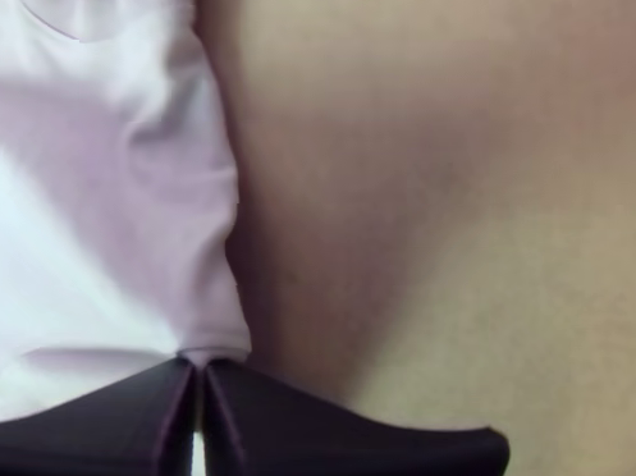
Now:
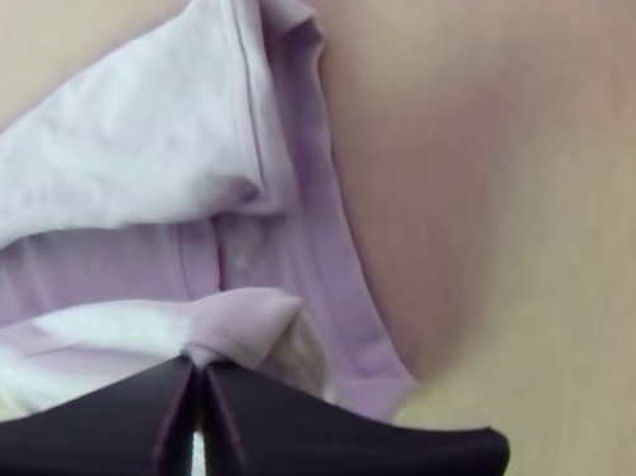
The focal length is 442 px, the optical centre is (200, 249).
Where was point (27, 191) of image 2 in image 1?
out of view
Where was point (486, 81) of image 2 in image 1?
out of view
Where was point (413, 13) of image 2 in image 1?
out of view
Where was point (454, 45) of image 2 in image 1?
out of view
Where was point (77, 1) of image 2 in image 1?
out of view
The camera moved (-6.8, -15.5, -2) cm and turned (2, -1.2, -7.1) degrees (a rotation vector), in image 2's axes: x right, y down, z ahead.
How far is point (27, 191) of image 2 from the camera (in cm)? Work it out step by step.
Same point in image 1: out of view, so can't triangulate
Depth by eye ≈ 23.8 cm
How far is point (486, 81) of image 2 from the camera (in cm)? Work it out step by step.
Same point in image 1: out of view, so can't triangulate
Depth by eye ≈ 13.2 cm
